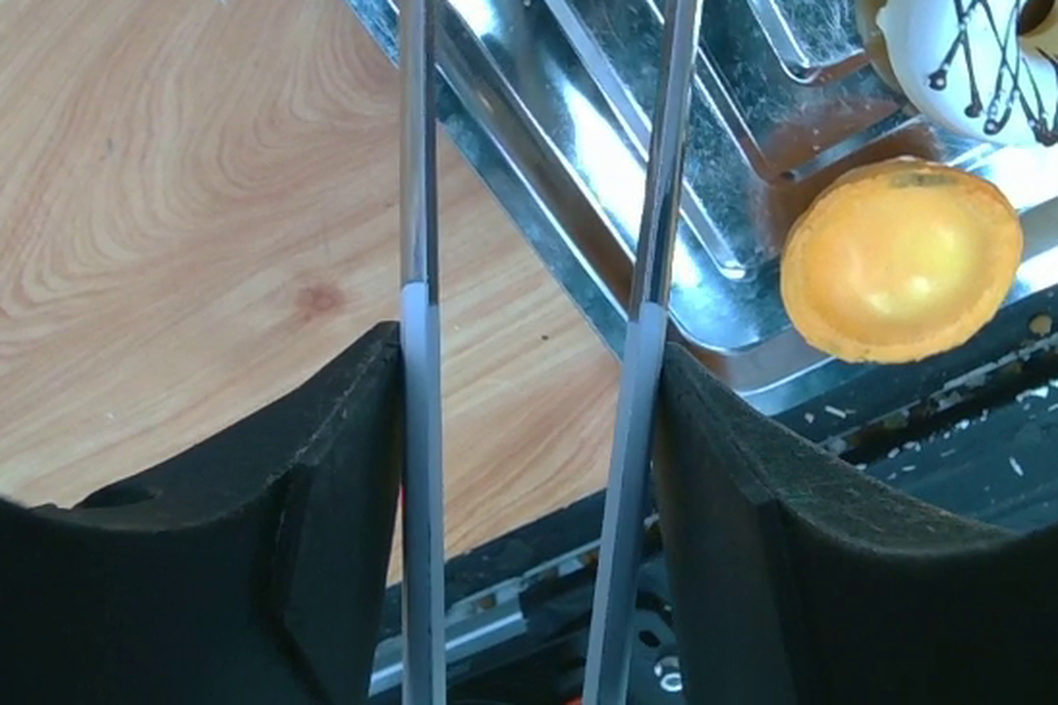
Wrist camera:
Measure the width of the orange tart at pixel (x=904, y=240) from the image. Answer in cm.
The orange tart at pixel (x=904, y=240): about 6.2cm.
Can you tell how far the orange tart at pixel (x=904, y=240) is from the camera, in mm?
214mm or so.
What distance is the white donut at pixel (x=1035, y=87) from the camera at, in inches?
About 7.6in.
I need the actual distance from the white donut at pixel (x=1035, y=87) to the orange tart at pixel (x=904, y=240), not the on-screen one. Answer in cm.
That's roughly 4.7cm.
